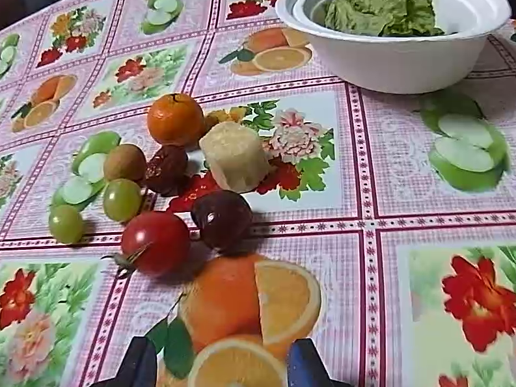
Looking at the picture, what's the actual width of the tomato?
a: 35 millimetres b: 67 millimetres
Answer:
a
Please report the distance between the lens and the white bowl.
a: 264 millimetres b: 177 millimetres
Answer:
b
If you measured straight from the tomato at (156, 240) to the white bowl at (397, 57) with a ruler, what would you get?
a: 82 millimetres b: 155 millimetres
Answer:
b
